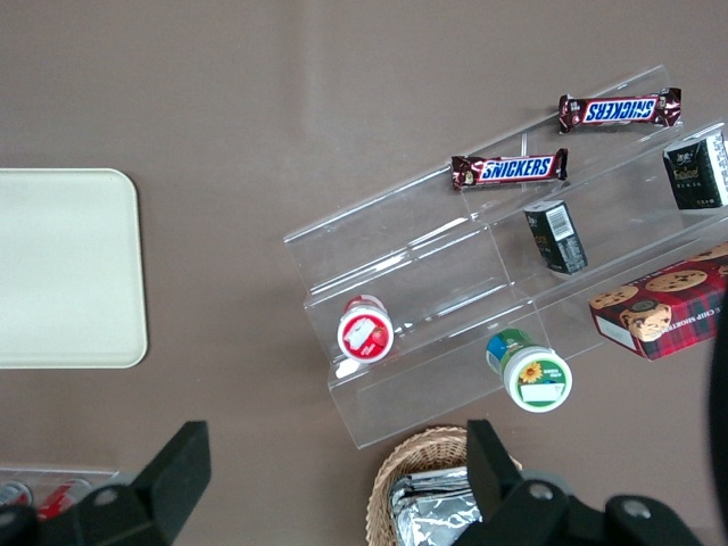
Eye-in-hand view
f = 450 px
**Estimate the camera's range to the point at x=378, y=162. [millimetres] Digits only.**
569

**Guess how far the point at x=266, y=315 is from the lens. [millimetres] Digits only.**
595

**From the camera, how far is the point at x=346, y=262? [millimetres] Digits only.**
582

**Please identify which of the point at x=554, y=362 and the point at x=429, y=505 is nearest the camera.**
point at x=554, y=362

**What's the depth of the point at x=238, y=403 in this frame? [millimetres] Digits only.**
612

